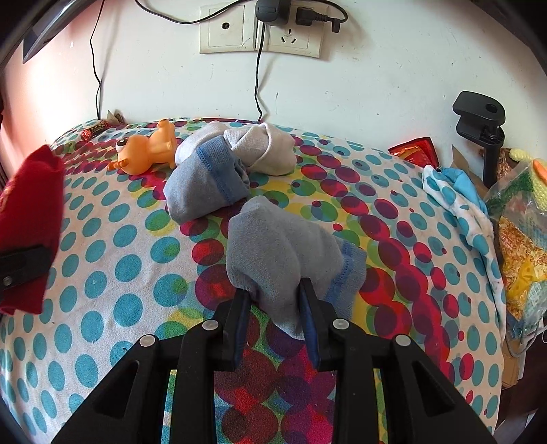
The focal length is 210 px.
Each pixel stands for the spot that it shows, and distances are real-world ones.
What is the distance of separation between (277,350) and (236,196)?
0.376 feet

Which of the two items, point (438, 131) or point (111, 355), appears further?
point (438, 131)

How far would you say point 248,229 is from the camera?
0.103 m

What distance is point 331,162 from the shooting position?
230 mm

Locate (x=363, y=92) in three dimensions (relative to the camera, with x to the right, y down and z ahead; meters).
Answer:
(0.123, -0.188, 0.217)

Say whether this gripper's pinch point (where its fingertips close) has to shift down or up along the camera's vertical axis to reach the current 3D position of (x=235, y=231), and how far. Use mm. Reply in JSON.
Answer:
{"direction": "up", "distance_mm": 37}

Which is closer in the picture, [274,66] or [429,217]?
[429,217]

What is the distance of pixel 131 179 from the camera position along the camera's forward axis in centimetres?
19.2

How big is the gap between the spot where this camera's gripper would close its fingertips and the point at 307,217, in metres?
0.070

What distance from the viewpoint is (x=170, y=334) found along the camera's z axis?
104 millimetres

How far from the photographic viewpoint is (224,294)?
125 mm

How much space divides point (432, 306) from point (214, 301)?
0.161 metres

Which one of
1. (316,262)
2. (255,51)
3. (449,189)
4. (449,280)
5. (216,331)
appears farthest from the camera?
(255,51)

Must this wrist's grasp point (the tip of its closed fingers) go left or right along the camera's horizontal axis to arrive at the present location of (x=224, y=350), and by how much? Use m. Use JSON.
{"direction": "left", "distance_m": 0.019}

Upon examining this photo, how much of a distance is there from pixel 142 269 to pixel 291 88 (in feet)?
0.905

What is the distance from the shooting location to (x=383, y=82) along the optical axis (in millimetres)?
197

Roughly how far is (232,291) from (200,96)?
29.8cm

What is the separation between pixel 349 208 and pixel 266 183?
0.081 metres

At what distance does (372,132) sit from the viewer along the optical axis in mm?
258

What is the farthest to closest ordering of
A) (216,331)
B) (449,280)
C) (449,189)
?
(449,189) > (449,280) > (216,331)

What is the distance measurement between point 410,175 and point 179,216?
0.922 ft

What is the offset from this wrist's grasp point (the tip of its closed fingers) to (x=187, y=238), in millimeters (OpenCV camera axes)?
(-65, -32, 20)

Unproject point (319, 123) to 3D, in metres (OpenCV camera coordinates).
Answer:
(0.068, -0.157, 0.270)

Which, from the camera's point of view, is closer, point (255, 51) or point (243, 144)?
point (243, 144)

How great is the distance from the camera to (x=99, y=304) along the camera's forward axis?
10.6 cm

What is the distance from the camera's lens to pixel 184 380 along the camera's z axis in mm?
48

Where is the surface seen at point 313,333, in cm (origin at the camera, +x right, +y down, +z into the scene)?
(1.6, 4.0, 7.5)
